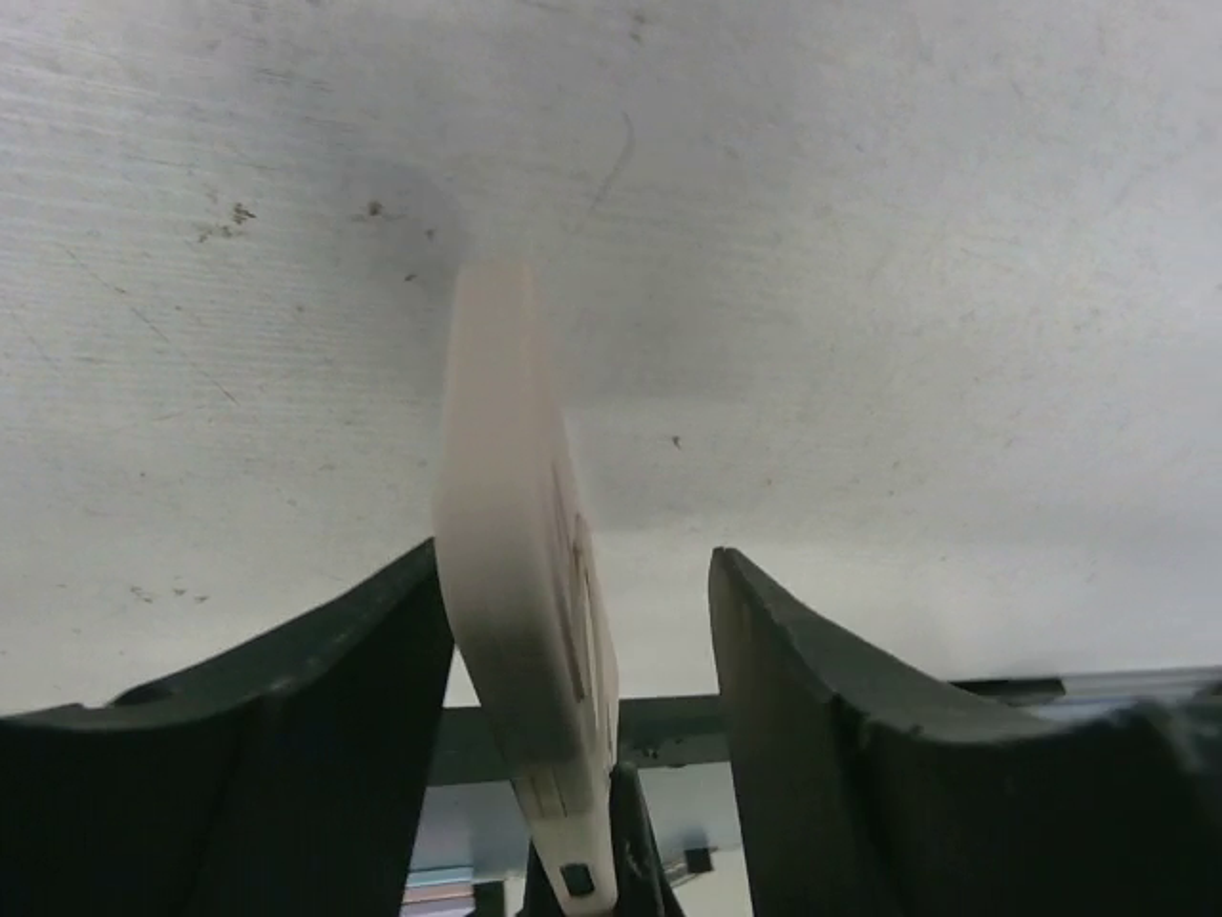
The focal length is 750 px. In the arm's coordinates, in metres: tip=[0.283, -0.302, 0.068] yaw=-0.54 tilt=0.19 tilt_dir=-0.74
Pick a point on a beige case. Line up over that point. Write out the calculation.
Beige case: pixel (516, 558)
Spot straight below the gripper: (548, 368)
Offset right in the picture ≈ -0.011 m
Offset up in the picture ≈ 0.054 m, ignoring height (the point only appears below the landing spot because of the viewpoint)
Picture right, in the arm's axes = (cos(yaw), sin(yaw)) = (cos(-0.54), sin(-0.54)) = (0.858, -0.514)
Picture up, in the arm's axes = (-sin(yaw), cos(yaw)) = (0.514, 0.858)
Move = offset right × picture right + offset up × picture up = -0.011 × (0.858, -0.514) + 0.054 × (0.514, 0.858) = (0.018, 0.052) m
Goal = tip + move = (0.283, -0.302) + (0.018, 0.052) = (0.301, -0.250) m
Length of the move = √(0.018² + 0.052²) = 0.055 m
Lined up already (within 0.02 m)? 0.055 ≥ 0.02, so no
